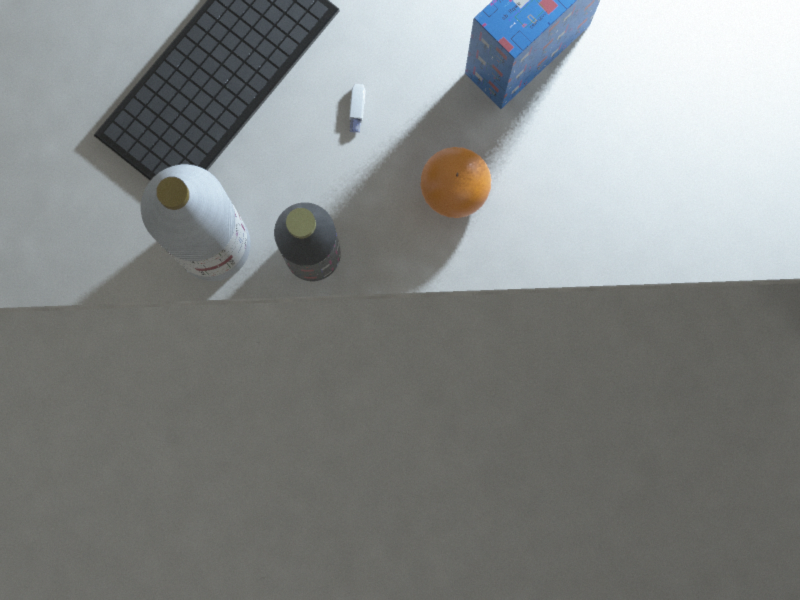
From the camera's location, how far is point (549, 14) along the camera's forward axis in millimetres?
1521

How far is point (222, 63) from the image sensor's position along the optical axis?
1715mm

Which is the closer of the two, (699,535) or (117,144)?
(117,144)

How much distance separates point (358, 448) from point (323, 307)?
249 millimetres

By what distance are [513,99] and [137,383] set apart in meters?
1.028

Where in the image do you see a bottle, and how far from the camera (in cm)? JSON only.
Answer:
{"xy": [308, 241], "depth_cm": 152.1}

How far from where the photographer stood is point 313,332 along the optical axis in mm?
2489

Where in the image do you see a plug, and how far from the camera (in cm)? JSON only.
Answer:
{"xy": [356, 107], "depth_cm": 170.7}

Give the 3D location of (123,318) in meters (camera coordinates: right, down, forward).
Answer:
(-0.476, 0.032, 2.491)

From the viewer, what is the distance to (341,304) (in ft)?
8.184

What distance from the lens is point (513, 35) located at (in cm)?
151.9

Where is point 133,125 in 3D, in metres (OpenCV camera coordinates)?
(-0.313, -0.205, 1.702)

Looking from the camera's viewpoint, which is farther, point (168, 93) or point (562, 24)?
point (168, 93)

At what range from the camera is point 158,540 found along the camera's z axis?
8.020 ft

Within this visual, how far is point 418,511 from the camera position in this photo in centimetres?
245.1

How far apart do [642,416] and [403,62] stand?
97.5 cm

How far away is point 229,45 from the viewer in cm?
171.4

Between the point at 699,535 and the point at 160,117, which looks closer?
the point at 160,117

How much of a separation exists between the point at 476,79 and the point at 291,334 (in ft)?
2.920
